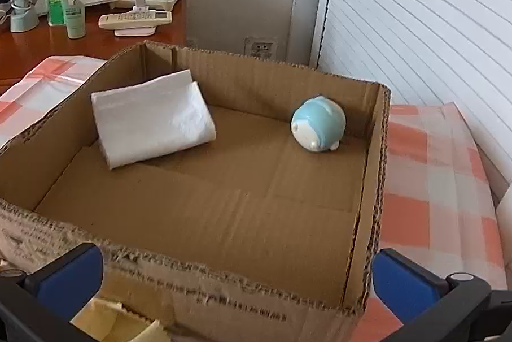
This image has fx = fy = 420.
By true physical size, the smaller of the white cloth @ (157,117) and the round blue-capped plush toy is the round blue-capped plush toy.
For the white cloth @ (157,117) to be centred across the width of the image, it must move to the right.
In this picture, the cardboard box @ (245,239) is positioned, with respect to the white cloth @ (157,117), to the right.
For the round blue-capped plush toy versus the cardboard box @ (245,239) in the camera frame, the vertical direction is up.
The white cloth @ (157,117) is the target; the vertical direction the cardboard box @ (245,239) needs to travel in the image is up.
Horizontal move in the image needed to bring the white cloth @ (157,117) to the round blue-capped plush toy: right.
